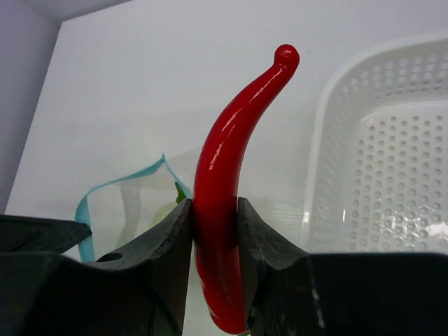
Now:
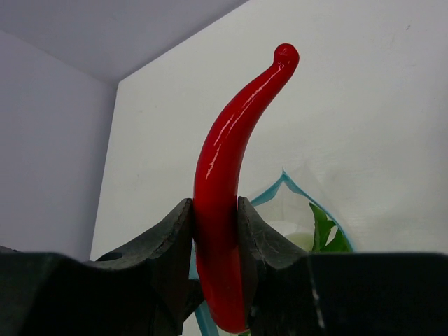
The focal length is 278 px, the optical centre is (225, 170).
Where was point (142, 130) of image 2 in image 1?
[79, 80]
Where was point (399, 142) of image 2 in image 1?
[276, 144]
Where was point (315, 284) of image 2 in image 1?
on the gripper
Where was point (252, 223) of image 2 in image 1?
on the gripper
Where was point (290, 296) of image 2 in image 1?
on the gripper
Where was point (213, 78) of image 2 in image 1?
[154, 47]
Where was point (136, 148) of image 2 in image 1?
[71, 97]
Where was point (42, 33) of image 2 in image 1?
out of view
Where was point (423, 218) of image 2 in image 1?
[275, 203]
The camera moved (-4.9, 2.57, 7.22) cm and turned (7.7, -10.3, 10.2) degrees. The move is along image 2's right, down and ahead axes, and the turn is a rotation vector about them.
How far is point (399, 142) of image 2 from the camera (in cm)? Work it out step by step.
In image 1: (276, 144)
Lens distortion: small
With the camera's turn undone = (276, 144) rotated by (-7.7, 10.3, -10.2) degrees = (327, 167)
Parallax in x = 327 - 399 = -72 px
Pixels from centre = 327 - 225 = 102 px
Depth = (focal length × move right - pixels from centre × move ahead) / parallax = (278 × (-4.9) - 102 × 7.22) / (-72) = (-1362.2 - 736.44) / (-72) = -2098.64 / (-72) = 29.1 cm
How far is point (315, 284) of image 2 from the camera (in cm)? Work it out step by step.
In image 1: it moves with the camera, so can't triangulate
Depth by eye ≈ 3.2 cm
